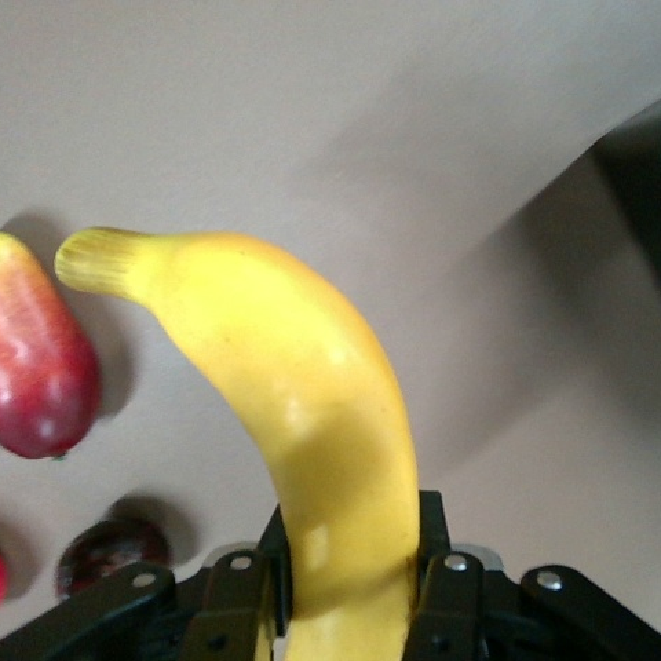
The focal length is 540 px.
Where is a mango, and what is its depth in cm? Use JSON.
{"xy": [18, 344], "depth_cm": 25.8}
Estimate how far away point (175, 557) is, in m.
0.352
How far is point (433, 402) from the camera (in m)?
0.315
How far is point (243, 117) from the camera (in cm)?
26.9
